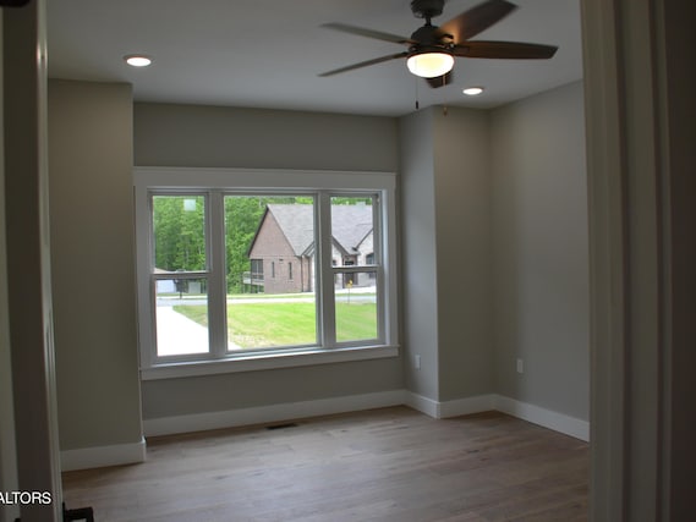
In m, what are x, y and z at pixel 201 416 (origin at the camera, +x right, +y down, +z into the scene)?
(-1.23, 1.30, 4.81)

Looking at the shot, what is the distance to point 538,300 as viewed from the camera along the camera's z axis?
189 inches

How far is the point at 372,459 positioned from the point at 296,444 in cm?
65

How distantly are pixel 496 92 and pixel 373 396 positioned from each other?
2.89m

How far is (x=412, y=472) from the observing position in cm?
386

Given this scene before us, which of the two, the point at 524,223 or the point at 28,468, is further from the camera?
the point at 524,223

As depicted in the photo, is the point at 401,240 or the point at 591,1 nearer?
the point at 591,1

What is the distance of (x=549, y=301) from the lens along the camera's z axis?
4693 mm

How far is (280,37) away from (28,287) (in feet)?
9.57

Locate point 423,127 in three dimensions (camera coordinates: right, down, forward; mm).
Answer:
(670, -1179, 5148)

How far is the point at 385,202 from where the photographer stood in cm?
549

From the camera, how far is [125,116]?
4.03 meters

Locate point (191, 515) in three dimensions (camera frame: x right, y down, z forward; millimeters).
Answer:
(-884, 1437, 3253)

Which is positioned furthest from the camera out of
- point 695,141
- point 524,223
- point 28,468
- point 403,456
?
point 524,223

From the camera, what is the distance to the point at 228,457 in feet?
13.7

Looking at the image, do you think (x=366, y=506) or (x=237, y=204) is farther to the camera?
(x=237, y=204)

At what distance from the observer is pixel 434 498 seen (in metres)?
3.46

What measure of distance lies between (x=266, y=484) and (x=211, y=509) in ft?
1.44

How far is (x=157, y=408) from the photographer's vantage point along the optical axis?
468 centimetres

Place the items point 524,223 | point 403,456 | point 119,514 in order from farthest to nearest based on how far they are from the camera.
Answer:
point 524,223 > point 403,456 > point 119,514

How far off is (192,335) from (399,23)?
3.07 m

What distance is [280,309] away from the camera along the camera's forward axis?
208 inches

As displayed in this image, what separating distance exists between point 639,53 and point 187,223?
4506 mm
